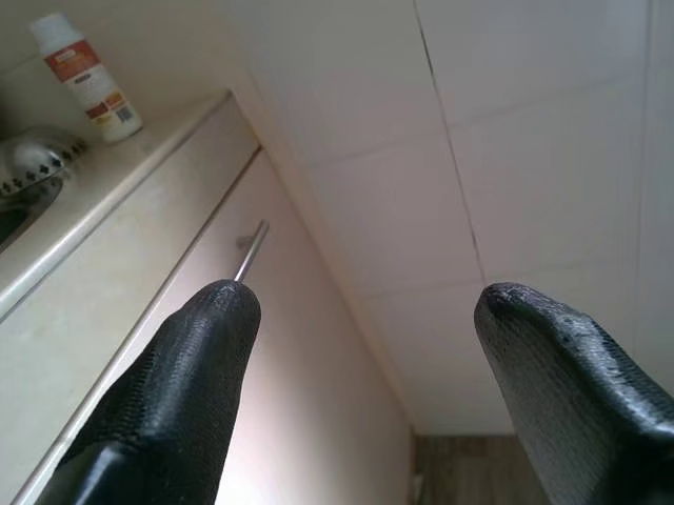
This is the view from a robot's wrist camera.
straight-line distance the point at (23, 253) to the bar handle near (250, 249)	19.3 centimeters
direct distance the bottle near (81, 75)–the point at (538, 103)	48.6 centimeters
viewer distance to the point at (121, 204)	32.9 centimeters
point-to-point distance the point at (121, 204)–the point at (265, 470)	29.7 centimeters
the point at (155, 187)/the point at (538, 103) farther from lens	the point at (538, 103)
the point at (265, 470) depth from viewpoint	43.5 centimeters
distance camera to the bottle near (81, 75)	45.1 centimeters
viewer distance to the bar handle near (250, 249)	44.1 centimeters
